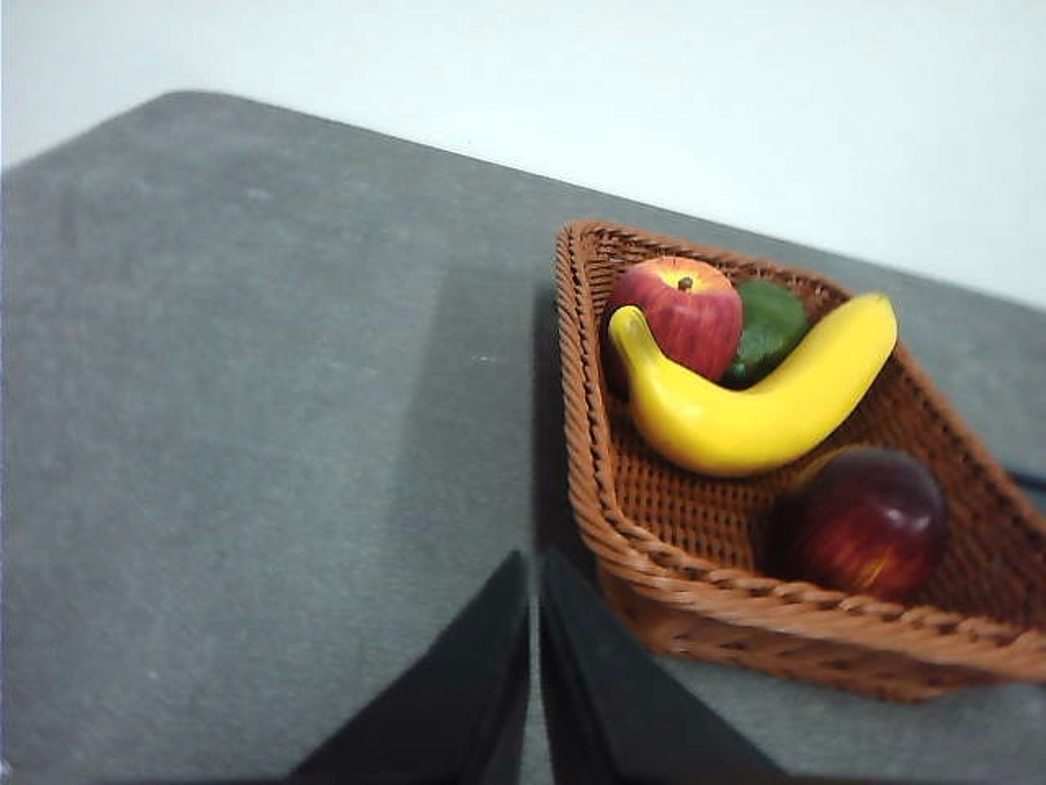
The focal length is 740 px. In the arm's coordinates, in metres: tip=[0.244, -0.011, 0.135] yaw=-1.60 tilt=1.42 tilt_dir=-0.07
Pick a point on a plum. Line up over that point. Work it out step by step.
Plum: pixel (862, 522)
Spot straight below the gripper: below the picture
Error right in the picture ≈ 0.133 m
Error up in the picture ≈ 0.115 m
Picture right, in the arm's axes = (cos(yaw), sin(yaw)) = (cos(-1.60), sin(-1.60)) = (-0.029, -1.000)
Picture up, in the arm's axes = (-sin(yaw), cos(yaw)) = (1.000, -0.029)
Move = error right · picture right + error up · picture up = 0.133 · (-0.029, -1.000) + 0.115 · (1.000, -0.029) = (0.111, -0.136) m
Target = tip + move = (0.244, -0.011) + (0.111, -0.136) = (0.355, -0.147) m
Distance to move = √(0.111² + (-0.136)²) = 0.176 m
Lined up before the move (within 0.02 m)? 0.176 ≥ 0.02, so no
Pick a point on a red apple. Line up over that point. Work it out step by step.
Red apple: pixel (680, 313)
Spot straight below the gripper: below the picture
Error right in the picture ≈ 0.077 m
Error up in the picture ≈ 0.225 m
Picture right, in the arm's axes = (cos(yaw), sin(yaw)) = (cos(-1.60), sin(-1.60)) = (-0.029, -1.000)
Picture up, in the arm's axes = (-sin(yaw), cos(yaw)) = (1.000, -0.029)
Move = error right · picture right + error up · picture up = 0.077 · (-0.029, -1.000) + 0.225 · (1.000, -0.029) = (0.223, -0.084) m
Target = tip + move = (0.244, -0.011) + (0.223, -0.084) = (0.467, -0.095) m
Distance to move = √(0.223² + (-0.084)²) = 0.238 m
Lined up before the move (within 0.02 m)? 0.238 ≥ 0.02, so no
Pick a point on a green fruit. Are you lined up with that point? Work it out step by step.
Green fruit: pixel (768, 322)
Spot straight below the gripper: below the picture
Error right in the picture ≈ 0.139 m
Error up in the picture ≈ 0.272 m
Picture right, in the arm's axes = (cos(yaw), sin(yaw)) = (cos(-1.60), sin(-1.60)) = (-0.029, -1.000)
Picture up, in the arm's axes = (-sin(yaw), cos(yaw)) = (1.000, -0.029)
Move = error right · picture right + error up · picture up = 0.139 · (-0.029, -1.000) + 0.272 · (1.000, -0.029) = (0.268, -0.147) m
Target = tip + move = (0.244, -0.011) + (0.268, -0.147) = (0.512, -0.158) m
Distance to move = √(0.268² + (-0.147)²) = 0.306 m
Lined up (within 0.02 m)? 0.306 ≥ 0.02, so no
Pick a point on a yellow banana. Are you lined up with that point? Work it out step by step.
Yellow banana: pixel (754, 411)
Spot straight below the gripper: below the picture
Error right in the picture ≈ 0.114 m
Error up in the picture ≈ 0.188 m
Picture right, in the arm's axes = (cos(yaw), sin(yaw)) = (cos(-1.60), sin(-1.60)) = (-0.029, -1.000)
Picture up, in the arm's axes = (-sin(yaw), cos(yaw)) = (1.000, -0.029)
Move = error right · picture right + error up · picture up = 0.114 · (-0.029, -1.000) + 0.188 · (1.000, -0.029) = (0.185, -0.119) m
Target = tip + move = (0.244, -0.011) + (0.185, -0.119) = (0.429, -0.130) m
Distance to move = √(0.185² + (-0.119)²) = 0.220 m
Lined up (within 0.02 m)? 0.220 ≥ 0.02, so no
